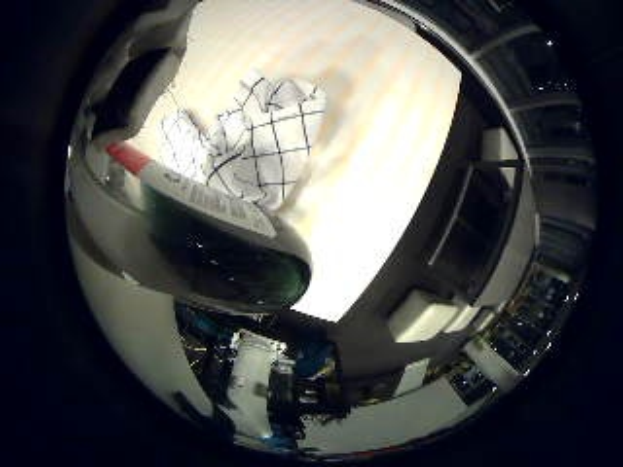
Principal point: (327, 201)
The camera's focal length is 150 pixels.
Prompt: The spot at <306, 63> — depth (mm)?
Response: 275 mm.

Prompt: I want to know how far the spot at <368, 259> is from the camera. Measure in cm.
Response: 32.0 cm.

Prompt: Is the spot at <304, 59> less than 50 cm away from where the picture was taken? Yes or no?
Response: Yes.

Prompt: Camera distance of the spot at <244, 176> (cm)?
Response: 26.0 cm.

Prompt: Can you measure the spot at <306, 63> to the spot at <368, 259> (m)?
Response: 0.488 m.

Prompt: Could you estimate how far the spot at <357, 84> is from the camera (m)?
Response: 0.293 m.

